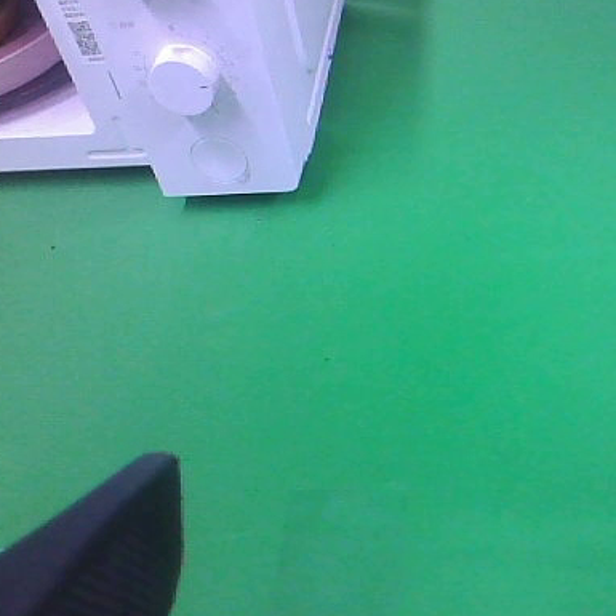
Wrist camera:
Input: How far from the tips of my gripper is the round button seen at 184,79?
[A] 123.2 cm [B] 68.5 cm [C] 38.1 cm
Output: C
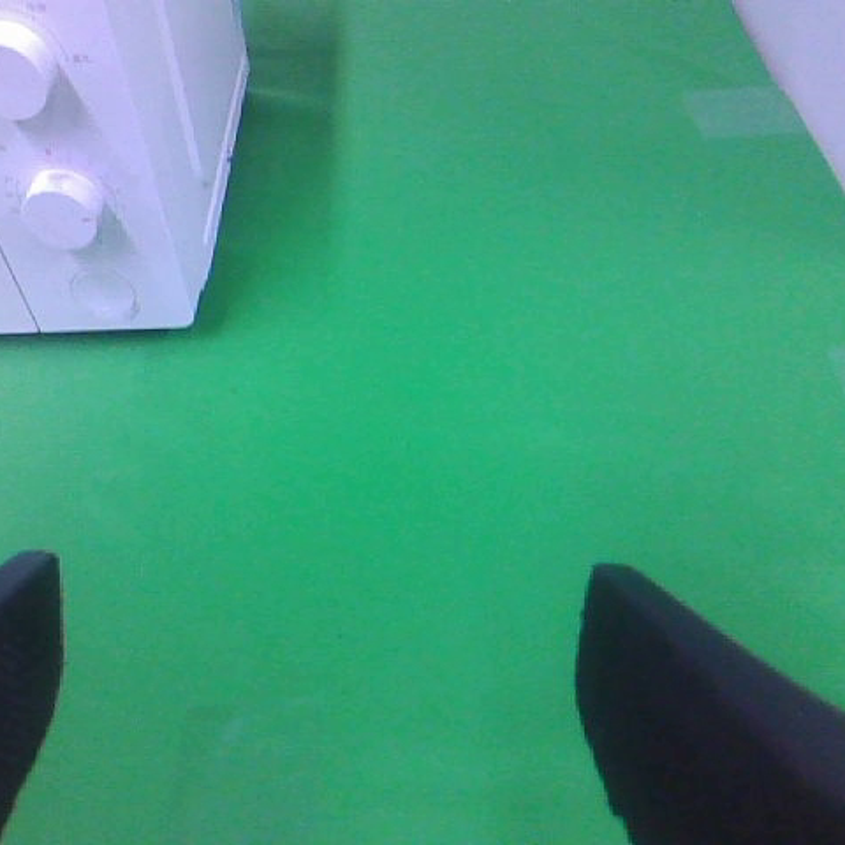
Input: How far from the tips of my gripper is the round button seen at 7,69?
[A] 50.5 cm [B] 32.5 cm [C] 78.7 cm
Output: B
